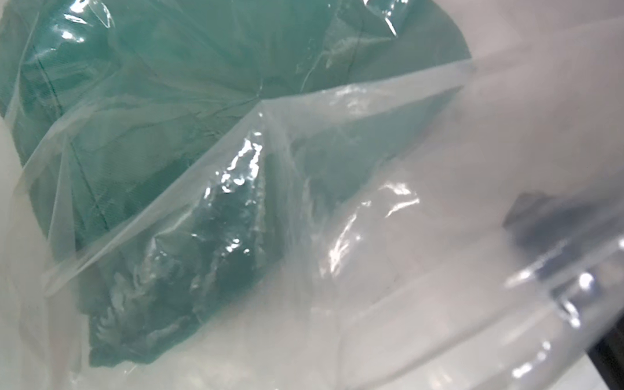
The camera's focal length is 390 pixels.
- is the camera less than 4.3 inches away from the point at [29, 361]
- Nope
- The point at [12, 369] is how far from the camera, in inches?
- About 10 inches
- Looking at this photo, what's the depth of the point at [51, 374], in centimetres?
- About 26 centimetres
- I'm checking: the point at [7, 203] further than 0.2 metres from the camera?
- Yep
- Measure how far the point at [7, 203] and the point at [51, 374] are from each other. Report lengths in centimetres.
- About 12 centimetres
